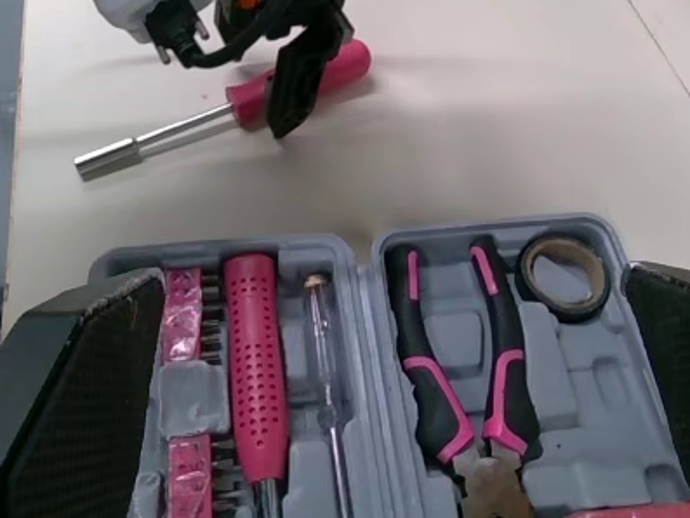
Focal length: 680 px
- Can you estimate how far pixel x=132, y=266 is from pixel x=630, y=193? (Unit: cm) Leave out the unit.
= 25.6
- Next: pixel x=683, y=143 or pixel x=132, y=266, which is closer to the camera?
= pixel x=132, y=266
- If you stretched a string from pixel x=626, y=49 straight to pixel x=683, y=143, how long would it be? (Unit: cm) Leave out the unit.
= 7.8
- How distant is pixel x=562, y=402 from pixel x=120, y=59? (Unit: cm) Leave out the unit.
= 30.6
